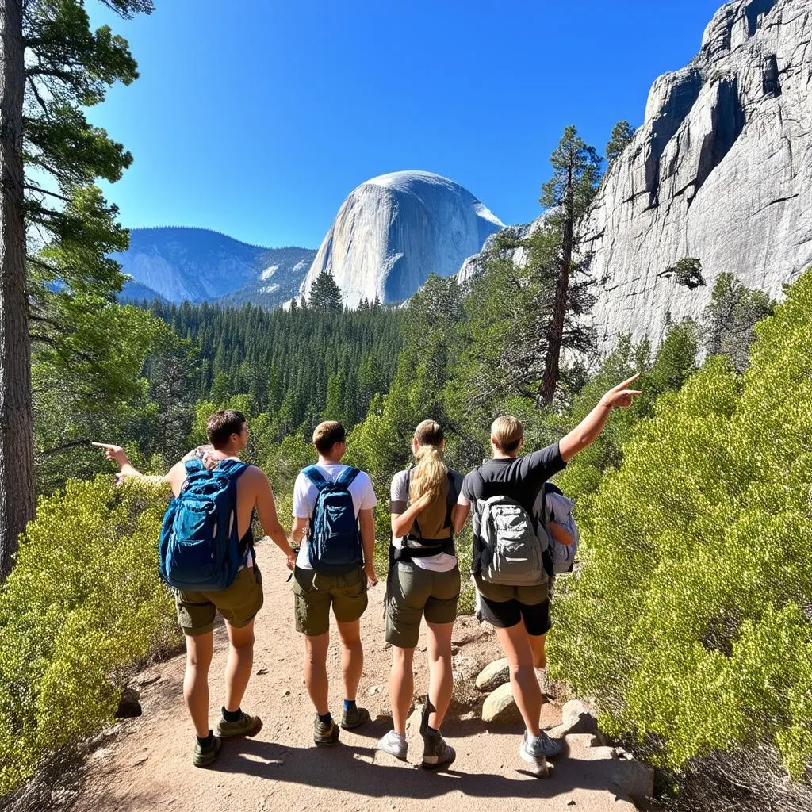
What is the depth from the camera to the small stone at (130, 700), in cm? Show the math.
Edge pixels: (128, 686), (128, 718)
Real span across the line of sight ≈ 32.0 cm
Span in the image = 718 - 686 = 32 px
Focal length ≈ 450 px
Distance from the camera = focal length · real span / span in the image = 450 · 32.0 / 32 = 450.0 cm
